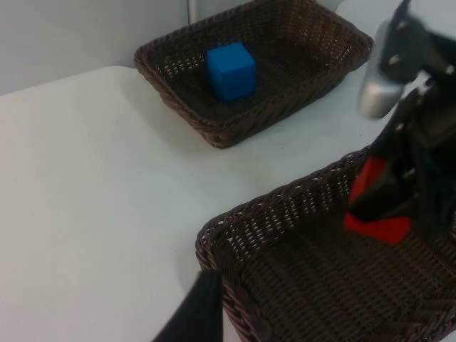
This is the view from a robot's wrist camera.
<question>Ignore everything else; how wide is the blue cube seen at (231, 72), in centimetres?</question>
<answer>6.7</answer>
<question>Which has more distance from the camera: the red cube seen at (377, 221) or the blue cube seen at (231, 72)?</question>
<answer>blue cube</answer>
